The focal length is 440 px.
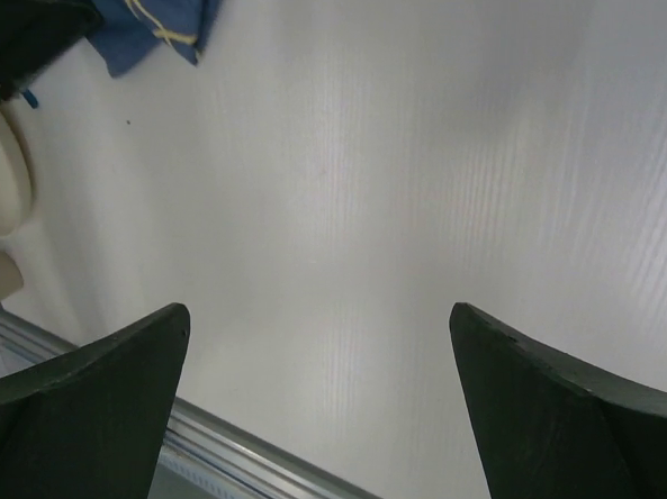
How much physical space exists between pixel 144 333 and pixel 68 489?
40mm

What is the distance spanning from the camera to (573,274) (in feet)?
0.772

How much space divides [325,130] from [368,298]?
0.117 m

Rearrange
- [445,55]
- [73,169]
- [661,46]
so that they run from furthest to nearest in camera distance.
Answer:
[73,169]
[445,55]
[661,46]

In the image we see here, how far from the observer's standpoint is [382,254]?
0.940 ft

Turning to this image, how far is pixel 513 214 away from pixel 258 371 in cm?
27.4

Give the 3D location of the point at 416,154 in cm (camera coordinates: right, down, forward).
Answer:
(4.7, -5.3, 24.8)

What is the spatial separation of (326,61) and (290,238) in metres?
0.124

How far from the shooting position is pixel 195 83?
302 millimetres

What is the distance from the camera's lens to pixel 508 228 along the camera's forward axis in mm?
241

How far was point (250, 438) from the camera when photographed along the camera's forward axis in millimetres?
476

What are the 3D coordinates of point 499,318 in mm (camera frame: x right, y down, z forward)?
(101, 42, 267)

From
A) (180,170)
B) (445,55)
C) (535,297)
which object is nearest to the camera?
(445,55)

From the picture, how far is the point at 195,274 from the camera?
1.288 ft

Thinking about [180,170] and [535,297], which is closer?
[535,297]

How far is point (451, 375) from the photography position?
303 millimetres

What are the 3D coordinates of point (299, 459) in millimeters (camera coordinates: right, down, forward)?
(-34, 213, 444)

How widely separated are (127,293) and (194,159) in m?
0.210

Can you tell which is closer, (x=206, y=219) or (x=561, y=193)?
(x=561, y=193)

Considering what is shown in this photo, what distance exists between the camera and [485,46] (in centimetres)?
20.9

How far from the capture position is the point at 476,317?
0.128 meters

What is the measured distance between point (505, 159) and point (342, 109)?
9.6 cm

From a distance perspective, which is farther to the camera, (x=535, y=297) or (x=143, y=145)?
(x=143, y=145)
